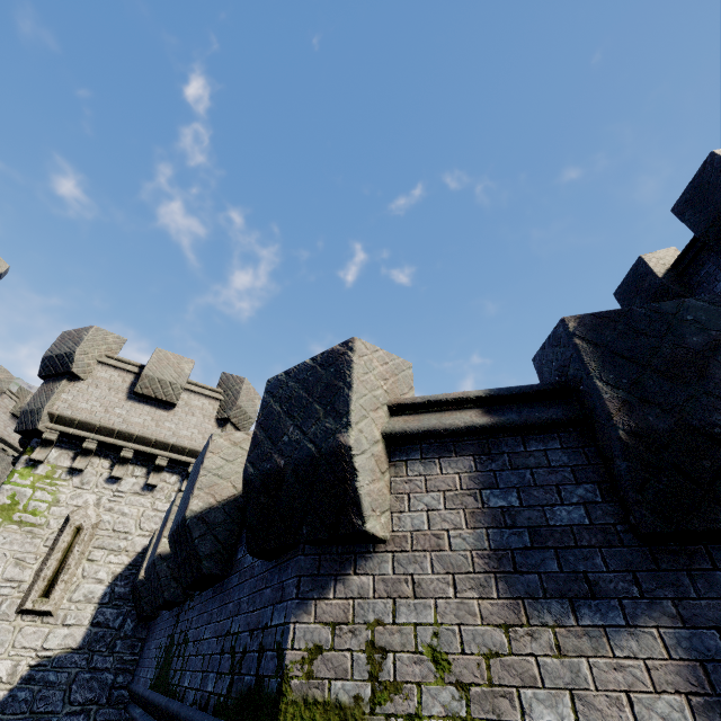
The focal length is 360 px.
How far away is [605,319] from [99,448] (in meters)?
13.2

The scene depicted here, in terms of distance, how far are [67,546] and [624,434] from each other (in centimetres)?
1252

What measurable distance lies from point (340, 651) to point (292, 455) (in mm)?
1459

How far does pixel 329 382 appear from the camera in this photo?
3529 millimetres

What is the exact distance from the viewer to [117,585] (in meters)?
9.57

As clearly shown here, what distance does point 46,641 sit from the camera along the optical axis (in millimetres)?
8406

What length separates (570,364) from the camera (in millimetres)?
3266

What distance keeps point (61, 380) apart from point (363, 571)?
1247 cm

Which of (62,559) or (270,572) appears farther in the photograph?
(62,559)

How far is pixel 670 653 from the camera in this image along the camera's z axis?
2113 mm

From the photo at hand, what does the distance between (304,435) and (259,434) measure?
2.34 feet

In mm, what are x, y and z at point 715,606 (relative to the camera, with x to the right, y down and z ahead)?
(2168, 1502, 2199)

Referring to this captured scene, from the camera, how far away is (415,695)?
2.25m

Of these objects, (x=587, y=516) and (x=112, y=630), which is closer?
(x=587, y=516)

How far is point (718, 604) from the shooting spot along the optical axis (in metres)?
2.20

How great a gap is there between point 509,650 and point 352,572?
114 cm

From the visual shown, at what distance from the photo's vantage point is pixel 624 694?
2.05 metres

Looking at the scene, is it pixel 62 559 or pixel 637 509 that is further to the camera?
pixel 62 559

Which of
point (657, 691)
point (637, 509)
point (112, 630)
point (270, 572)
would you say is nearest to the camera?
point (657, 691)

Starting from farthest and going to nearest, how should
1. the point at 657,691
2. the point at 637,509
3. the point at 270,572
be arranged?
the point at 270,572 → the point at 637,509 → the point at 657,691

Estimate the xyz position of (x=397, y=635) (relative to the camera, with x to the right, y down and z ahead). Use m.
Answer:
(0.25, 1.88, 2.46)

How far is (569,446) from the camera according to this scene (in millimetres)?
3016

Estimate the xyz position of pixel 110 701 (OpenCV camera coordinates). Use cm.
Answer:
(-582, 795, 841)
